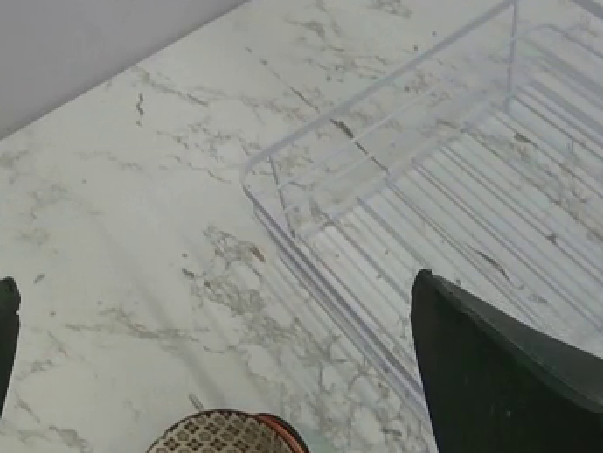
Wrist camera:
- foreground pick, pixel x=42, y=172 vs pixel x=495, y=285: pixel x=495, y=285
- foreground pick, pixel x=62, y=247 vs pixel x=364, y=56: pixel x=62, y=247
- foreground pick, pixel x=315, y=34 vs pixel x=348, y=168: pixel x=348, y=168
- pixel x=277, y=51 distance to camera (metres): 0.69
